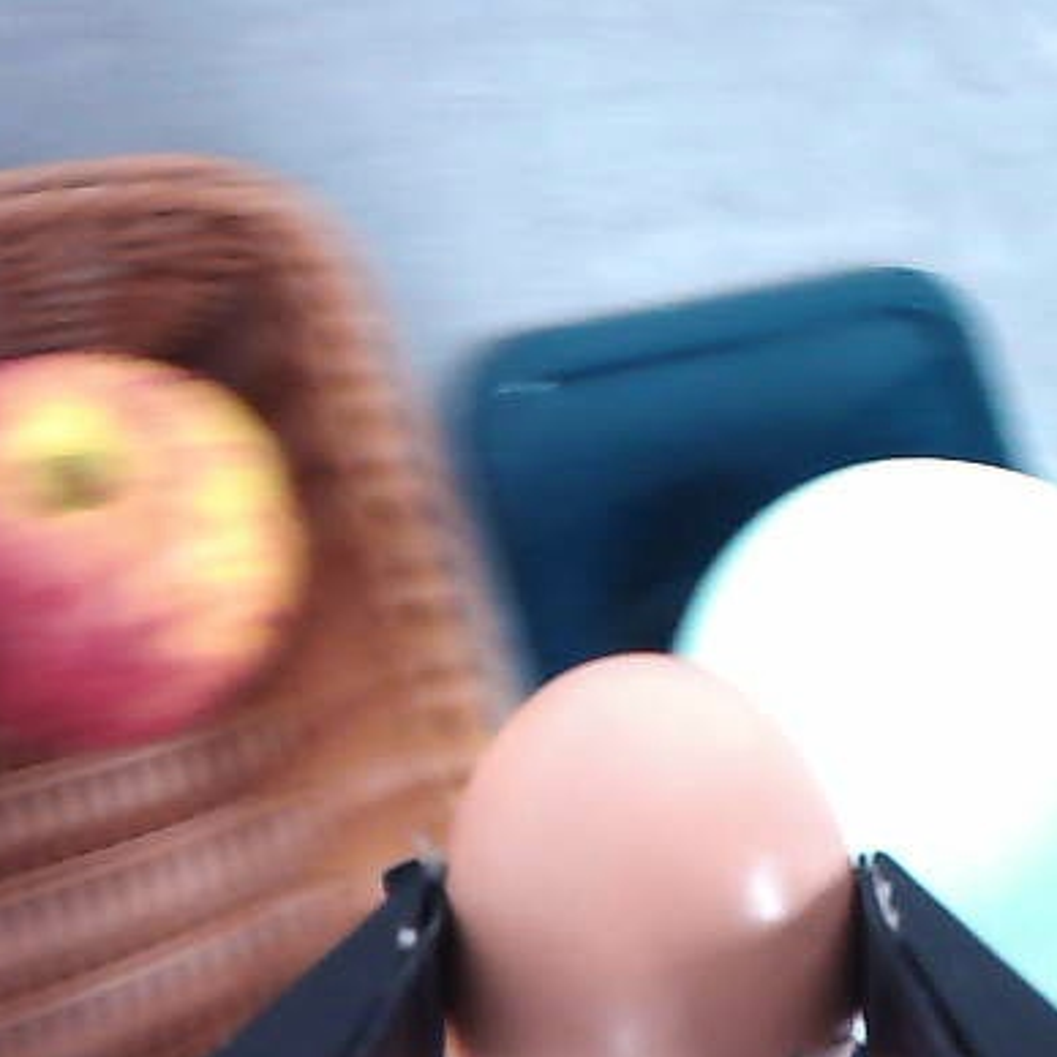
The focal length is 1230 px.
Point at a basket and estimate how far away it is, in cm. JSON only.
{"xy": [14, 933], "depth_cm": 25.6}
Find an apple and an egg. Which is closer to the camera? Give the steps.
Apple: at (74, 538), depth ≈ 21.0 cm
Egg: at (649, 875), depth ≈ 10.9 cm
Compare the depths: 10.9 < 21.0
Closer to the camera: egg
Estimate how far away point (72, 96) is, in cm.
30.9
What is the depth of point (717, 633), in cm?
27.4
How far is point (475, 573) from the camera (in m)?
0.313
